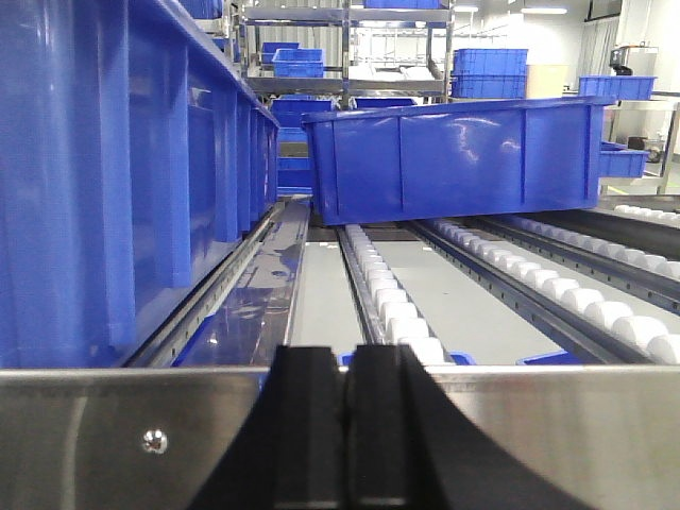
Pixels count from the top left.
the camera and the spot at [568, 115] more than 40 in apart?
No
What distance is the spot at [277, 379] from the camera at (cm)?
9.8 cm
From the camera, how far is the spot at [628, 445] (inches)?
7.4 in
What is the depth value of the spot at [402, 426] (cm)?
8.7 cm
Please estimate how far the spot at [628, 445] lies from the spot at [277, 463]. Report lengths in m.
0.165 m
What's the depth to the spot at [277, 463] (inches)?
2.9 in
